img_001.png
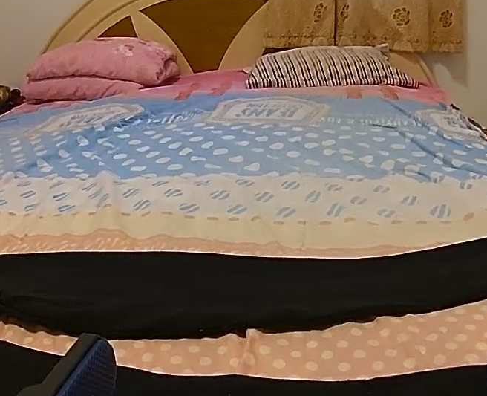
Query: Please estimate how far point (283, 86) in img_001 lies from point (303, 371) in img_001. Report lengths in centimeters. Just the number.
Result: 137.3
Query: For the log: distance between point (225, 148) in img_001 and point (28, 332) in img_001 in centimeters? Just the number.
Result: 60.6
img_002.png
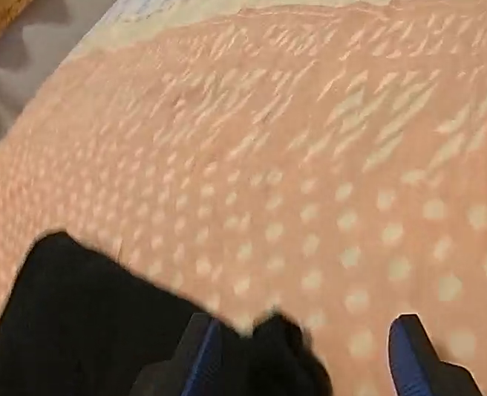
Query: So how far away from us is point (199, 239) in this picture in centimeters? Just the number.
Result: 26.2
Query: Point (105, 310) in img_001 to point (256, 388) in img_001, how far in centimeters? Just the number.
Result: 16.7
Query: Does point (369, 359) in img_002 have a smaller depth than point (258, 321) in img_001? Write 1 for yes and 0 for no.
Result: 1
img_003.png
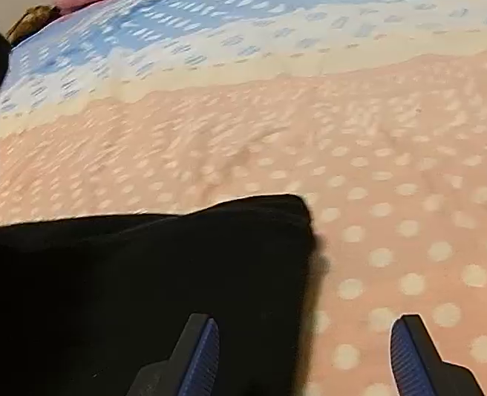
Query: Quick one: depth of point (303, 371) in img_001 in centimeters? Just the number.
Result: 31.7
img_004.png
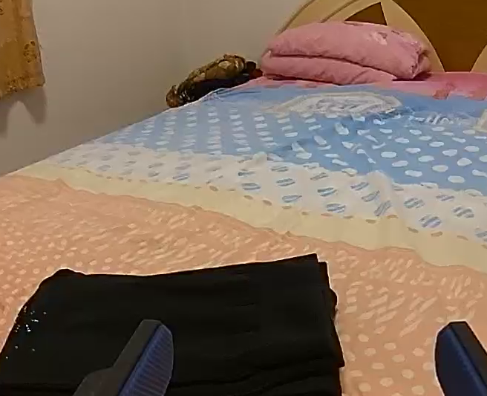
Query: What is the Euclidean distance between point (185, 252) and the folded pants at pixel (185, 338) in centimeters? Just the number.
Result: 21.2
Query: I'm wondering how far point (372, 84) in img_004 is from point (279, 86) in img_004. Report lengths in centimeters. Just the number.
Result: 31.8
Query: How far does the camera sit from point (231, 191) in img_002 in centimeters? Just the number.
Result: 26.9
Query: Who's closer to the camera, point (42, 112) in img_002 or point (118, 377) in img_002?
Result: point (118, 377) in img_002
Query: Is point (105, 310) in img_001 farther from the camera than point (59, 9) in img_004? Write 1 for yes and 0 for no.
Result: 0
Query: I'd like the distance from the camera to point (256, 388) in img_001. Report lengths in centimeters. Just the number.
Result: 30.0
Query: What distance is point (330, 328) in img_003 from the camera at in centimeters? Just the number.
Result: 16.7
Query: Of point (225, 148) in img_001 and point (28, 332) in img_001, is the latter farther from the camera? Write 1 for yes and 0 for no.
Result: 0
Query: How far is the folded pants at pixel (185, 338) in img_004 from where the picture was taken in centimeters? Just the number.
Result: 33.9
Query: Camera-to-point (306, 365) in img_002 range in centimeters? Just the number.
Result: 16.4
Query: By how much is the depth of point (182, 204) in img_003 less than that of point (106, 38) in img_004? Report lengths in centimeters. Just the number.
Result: 174.1
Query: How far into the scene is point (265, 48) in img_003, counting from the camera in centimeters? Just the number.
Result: 52.2
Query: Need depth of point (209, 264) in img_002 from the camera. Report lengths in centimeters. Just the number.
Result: 24.3
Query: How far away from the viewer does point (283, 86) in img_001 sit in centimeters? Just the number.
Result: 158.2
